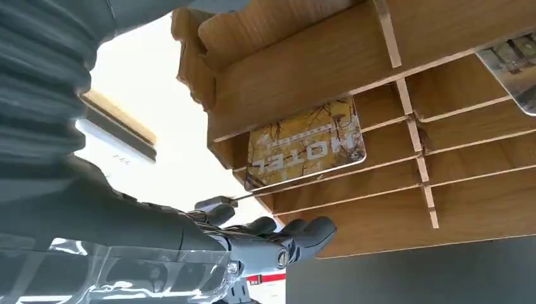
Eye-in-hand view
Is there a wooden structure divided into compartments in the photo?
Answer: Yes, a wooden structure with several compartments is visible.
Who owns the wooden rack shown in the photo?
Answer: The photo does not reveal who owns the wooden rack.
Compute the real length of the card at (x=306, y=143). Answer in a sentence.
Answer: It comes to about 5.3 cm.
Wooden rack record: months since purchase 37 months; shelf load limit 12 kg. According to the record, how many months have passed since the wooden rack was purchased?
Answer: 37 months
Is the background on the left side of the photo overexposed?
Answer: Yes, much of the background on the left appears washed out to bright white.
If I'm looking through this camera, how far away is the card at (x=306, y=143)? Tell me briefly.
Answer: Close to 12.1 cm.
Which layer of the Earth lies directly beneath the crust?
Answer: The mantle
